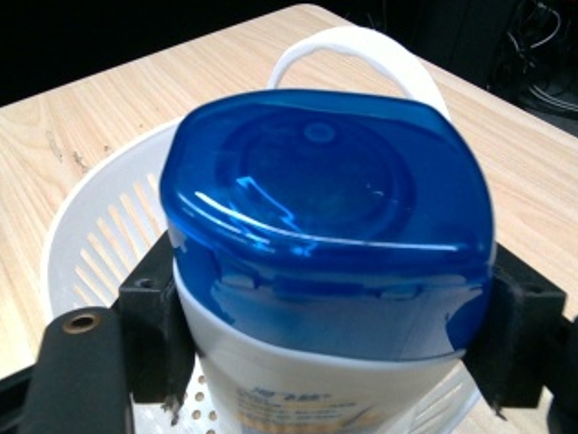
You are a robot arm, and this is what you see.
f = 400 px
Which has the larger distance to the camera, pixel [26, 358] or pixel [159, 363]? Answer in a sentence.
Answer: Pixel [26, 358] is more distant.
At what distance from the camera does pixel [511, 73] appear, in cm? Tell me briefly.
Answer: Roughly 134.3 cm.
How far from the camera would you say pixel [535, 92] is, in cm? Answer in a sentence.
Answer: It's about 144.6 cm away.
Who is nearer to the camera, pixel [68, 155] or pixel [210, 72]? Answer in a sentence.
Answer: The closer one is pixel [68, 155].
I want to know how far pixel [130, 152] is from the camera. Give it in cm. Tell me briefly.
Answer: 17.0 cm.
